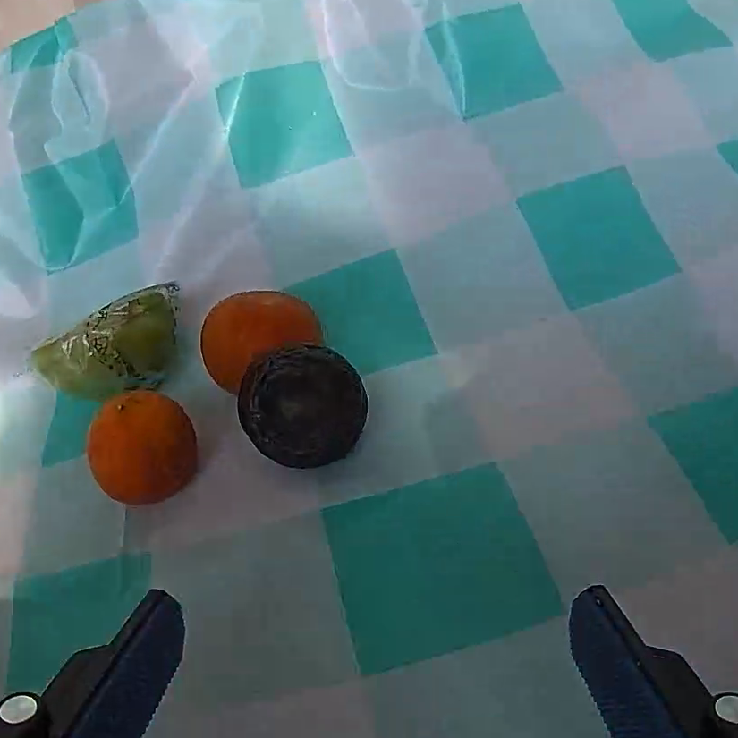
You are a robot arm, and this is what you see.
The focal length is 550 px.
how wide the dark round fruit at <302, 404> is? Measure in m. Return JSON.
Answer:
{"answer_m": 0.040}
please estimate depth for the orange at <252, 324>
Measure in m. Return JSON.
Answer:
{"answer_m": 0.180}
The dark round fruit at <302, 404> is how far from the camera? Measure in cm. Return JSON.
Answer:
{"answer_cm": 16.3}
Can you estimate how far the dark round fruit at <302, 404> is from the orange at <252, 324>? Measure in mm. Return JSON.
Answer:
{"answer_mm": 39}
